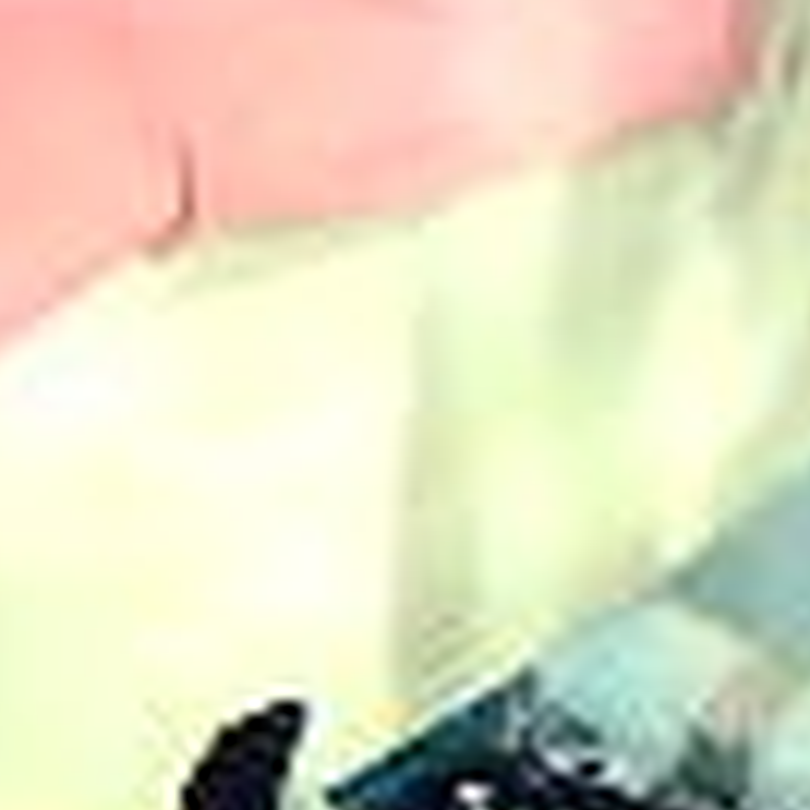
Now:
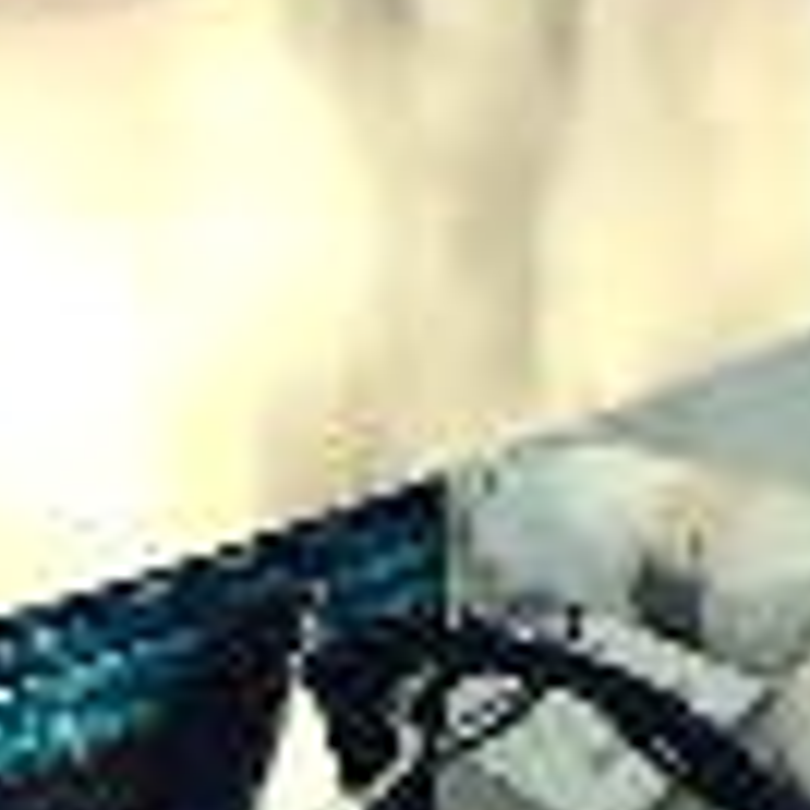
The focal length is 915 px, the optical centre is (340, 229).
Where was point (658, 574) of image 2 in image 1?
[711, 753]
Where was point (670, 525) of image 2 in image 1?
[724, 713]
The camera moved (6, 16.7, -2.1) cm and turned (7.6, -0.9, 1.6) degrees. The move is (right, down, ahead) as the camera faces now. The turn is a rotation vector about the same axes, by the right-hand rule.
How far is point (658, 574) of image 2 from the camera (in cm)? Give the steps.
Same point in image 1: (711, 753)
Lens distortion: too large to triangulate
Depth: about 42.5 cm
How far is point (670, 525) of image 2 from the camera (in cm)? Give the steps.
Same point in image 1: (724, 713)
Lens distortion: too large to triangulate
Depth: about 43.0 cm
